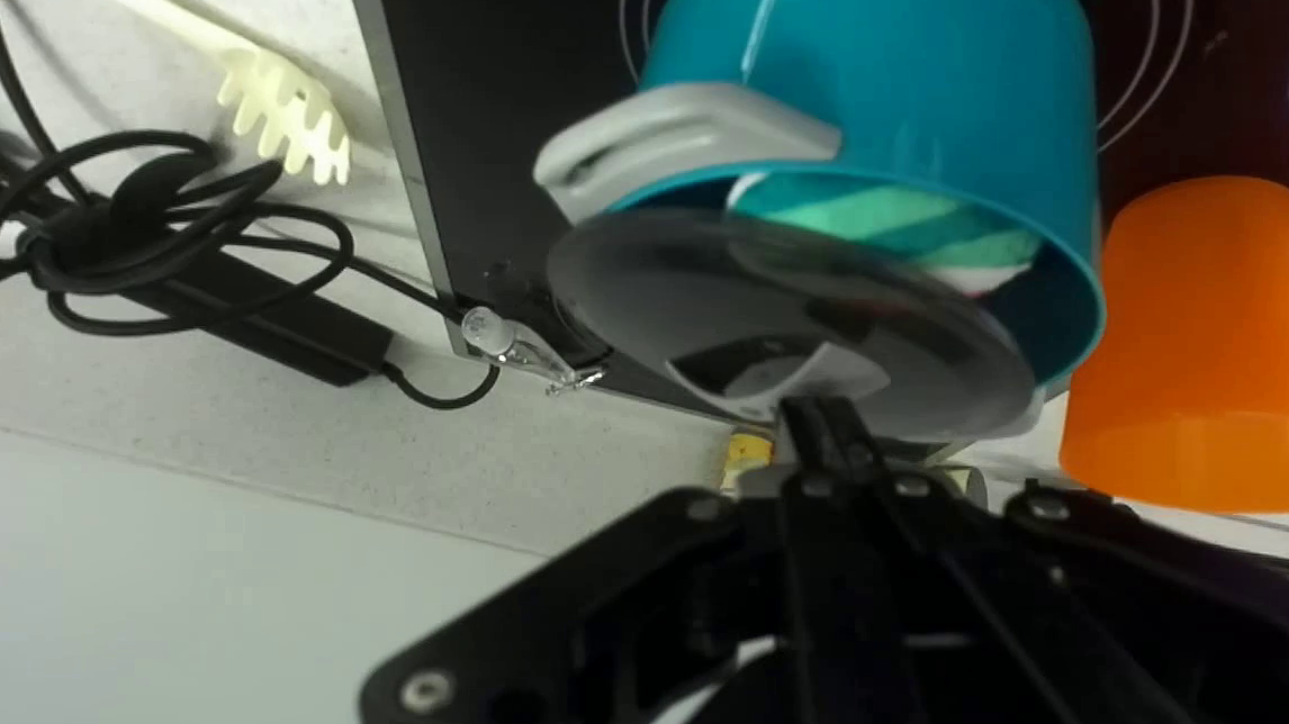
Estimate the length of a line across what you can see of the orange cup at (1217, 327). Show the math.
Physical size: about 9.9 cm
Opposite edges: (1217, 177), (1217, 514)
Size in the image = 514 - 177 = 337 px
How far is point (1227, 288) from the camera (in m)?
0.207
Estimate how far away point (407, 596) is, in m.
0.499
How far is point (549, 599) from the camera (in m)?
0.101
